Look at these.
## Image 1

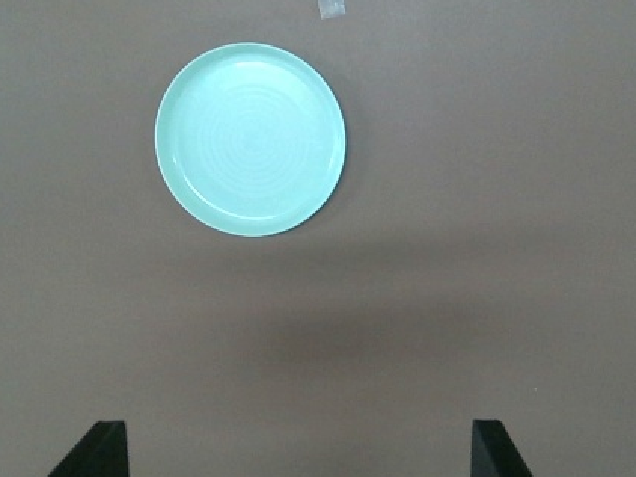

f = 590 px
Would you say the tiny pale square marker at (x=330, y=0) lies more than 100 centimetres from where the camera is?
No
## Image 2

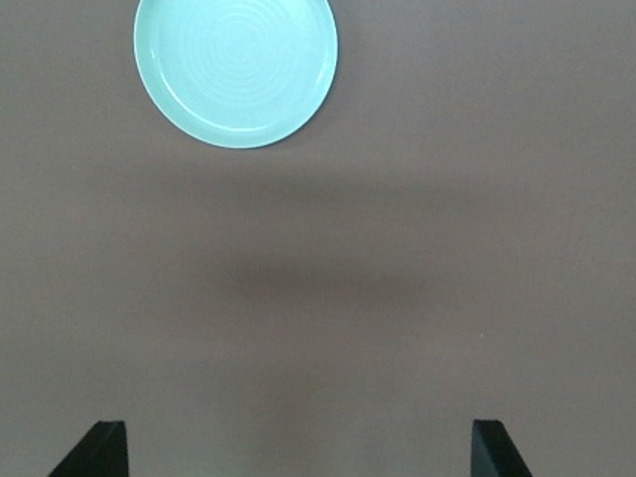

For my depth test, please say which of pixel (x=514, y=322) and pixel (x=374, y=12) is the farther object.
Pixel (x=514, y=322)
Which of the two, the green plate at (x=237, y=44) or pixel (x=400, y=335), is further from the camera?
Pixel (x=400, y=335)
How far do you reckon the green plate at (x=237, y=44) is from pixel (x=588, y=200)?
37 centimetres
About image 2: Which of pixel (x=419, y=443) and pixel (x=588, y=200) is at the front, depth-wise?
Pixel (x=588, y=200)
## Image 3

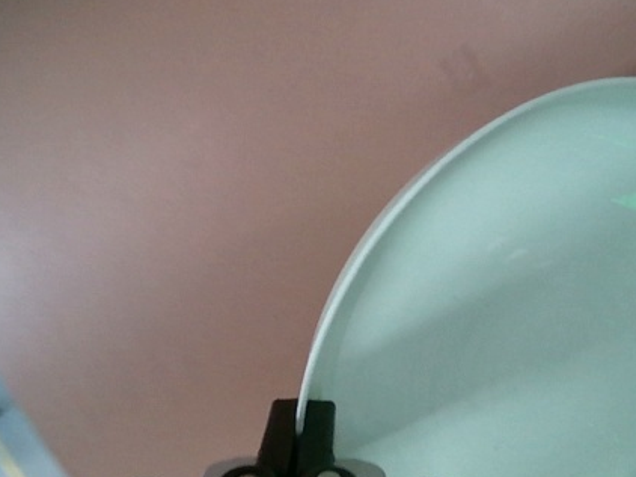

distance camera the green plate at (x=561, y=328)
18 centimetres
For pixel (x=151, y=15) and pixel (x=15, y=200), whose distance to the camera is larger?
Pixel (x=15, y=200)
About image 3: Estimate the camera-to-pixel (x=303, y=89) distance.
39 centimetres
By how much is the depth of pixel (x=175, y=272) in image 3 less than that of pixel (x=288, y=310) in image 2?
10 centimetres
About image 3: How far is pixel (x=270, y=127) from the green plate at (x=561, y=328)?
28 centimetres
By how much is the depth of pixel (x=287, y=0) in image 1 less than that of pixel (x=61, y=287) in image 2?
8 centimetres
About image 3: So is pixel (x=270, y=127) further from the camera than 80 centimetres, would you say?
No
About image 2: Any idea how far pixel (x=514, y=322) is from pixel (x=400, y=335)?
12 centimetres
